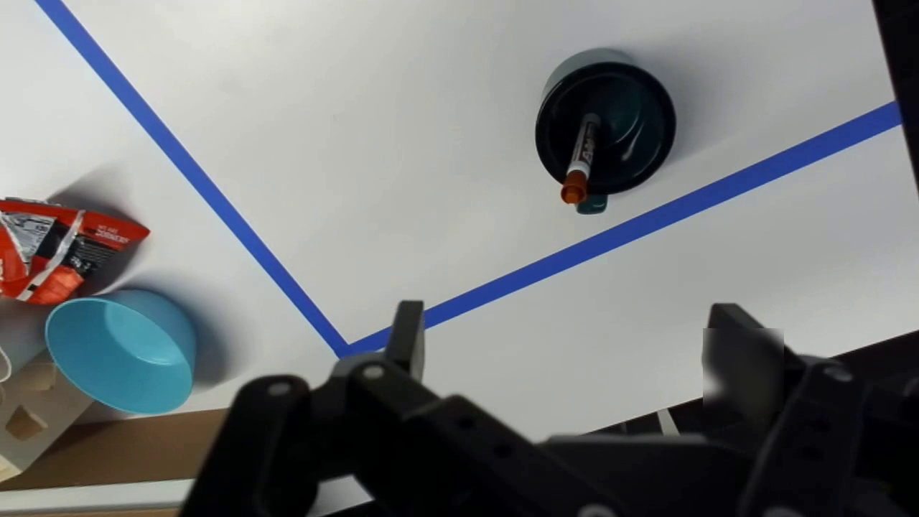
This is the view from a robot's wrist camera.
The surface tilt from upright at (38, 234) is 43 deg.
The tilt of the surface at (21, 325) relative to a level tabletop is 82 deg.
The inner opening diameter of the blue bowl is 166 millimetres.
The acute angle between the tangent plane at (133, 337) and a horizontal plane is 4 deg.
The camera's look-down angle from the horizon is 59 deg.
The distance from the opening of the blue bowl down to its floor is 67 millimetres.
